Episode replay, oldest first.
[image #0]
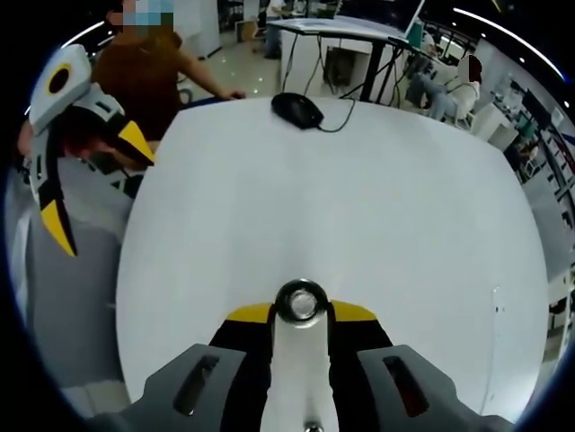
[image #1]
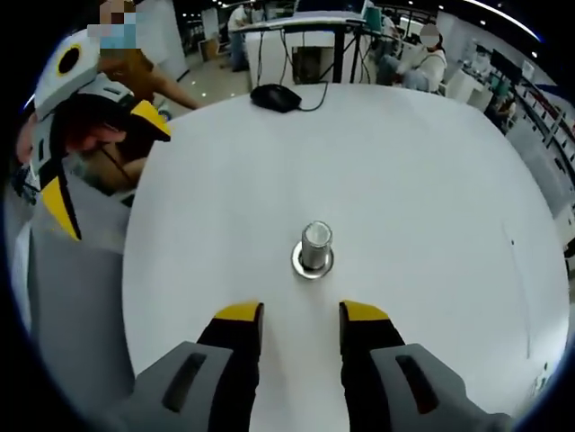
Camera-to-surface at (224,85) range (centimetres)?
222.3 cm
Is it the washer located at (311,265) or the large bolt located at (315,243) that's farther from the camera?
the washer
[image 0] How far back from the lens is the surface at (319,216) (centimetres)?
22.3 cm
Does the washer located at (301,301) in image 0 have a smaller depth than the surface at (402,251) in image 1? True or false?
true
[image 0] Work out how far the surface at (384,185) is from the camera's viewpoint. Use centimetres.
24.9 cm
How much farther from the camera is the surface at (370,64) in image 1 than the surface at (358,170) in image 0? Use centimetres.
130.9 cm
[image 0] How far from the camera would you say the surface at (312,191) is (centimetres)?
23.8 cm
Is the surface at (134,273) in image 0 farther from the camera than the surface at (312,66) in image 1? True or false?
false
